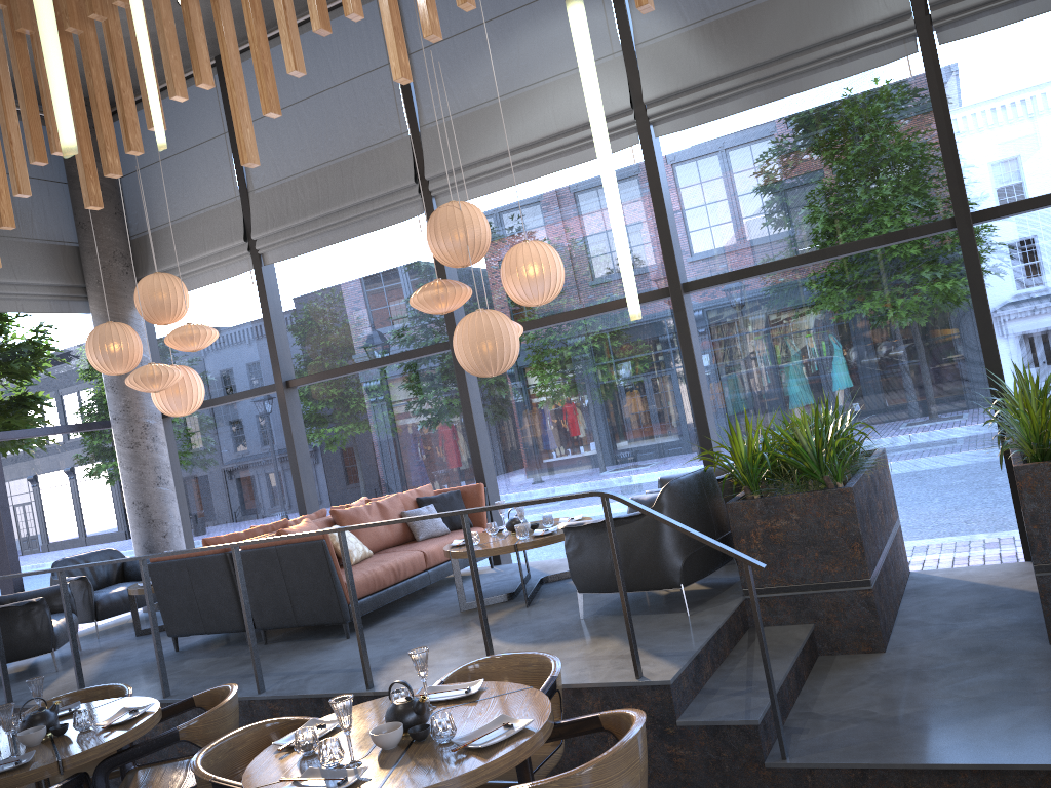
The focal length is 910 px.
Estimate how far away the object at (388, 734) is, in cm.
313.3
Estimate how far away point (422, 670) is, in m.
3.443
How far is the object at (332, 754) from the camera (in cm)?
305.0
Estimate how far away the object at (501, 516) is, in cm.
680.4
